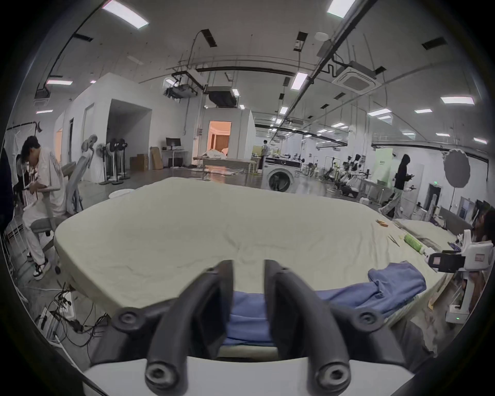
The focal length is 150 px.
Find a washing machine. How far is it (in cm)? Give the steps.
Position in the image: (281, 172)
Edges: (262, 171), (298, 177)
Apparent size = √((298 - 262)² + (177 - 171)²) = 36 px
Physical size ≈ 60.1 cm
Distance = focal length × physical size / apparent size = 150 × 60.1 / 36 = 250.4 cm
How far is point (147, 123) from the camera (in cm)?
412.3
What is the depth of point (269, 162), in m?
2.24
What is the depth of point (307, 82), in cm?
365.4
